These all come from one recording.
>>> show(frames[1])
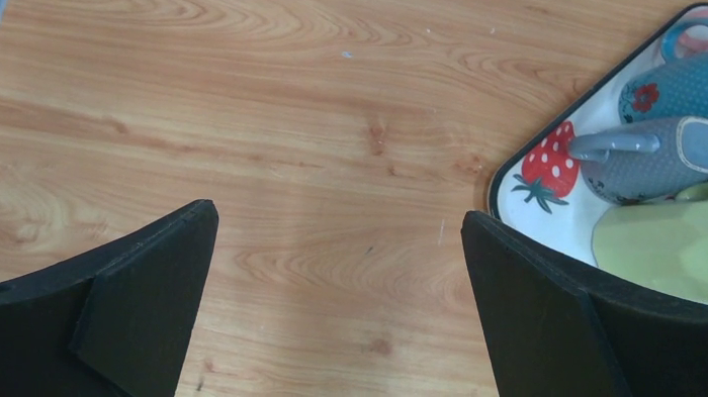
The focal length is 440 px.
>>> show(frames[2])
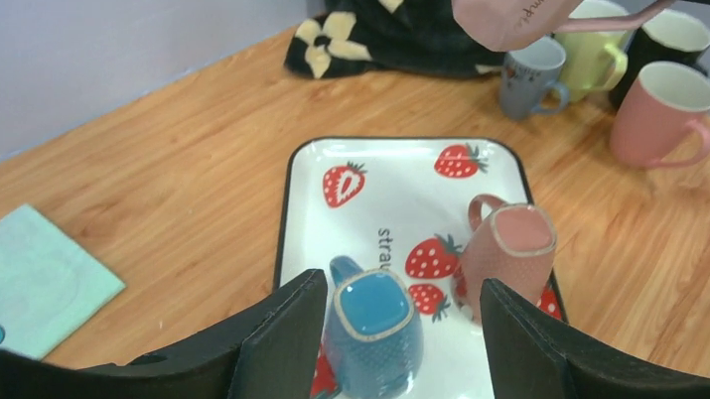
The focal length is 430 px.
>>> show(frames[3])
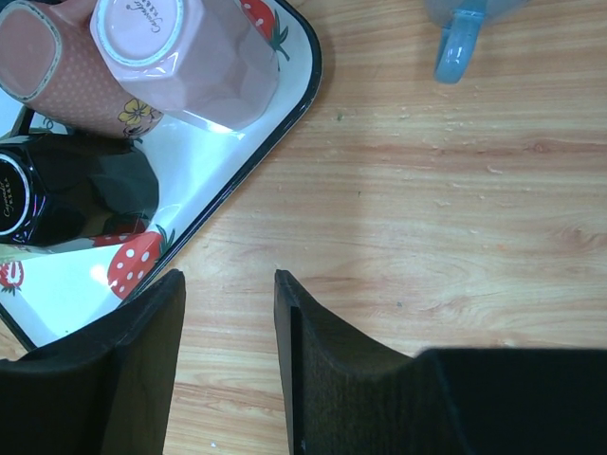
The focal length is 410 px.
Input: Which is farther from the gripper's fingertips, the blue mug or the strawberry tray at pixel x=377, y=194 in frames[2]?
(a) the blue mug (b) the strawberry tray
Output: b
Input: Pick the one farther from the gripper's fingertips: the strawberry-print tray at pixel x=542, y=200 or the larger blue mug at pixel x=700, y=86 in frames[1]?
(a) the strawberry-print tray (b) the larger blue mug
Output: b
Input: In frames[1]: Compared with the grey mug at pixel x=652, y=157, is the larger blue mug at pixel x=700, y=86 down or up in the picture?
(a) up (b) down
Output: a
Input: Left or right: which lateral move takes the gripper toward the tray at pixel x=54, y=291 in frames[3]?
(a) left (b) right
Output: a
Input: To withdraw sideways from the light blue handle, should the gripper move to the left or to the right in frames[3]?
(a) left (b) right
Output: a
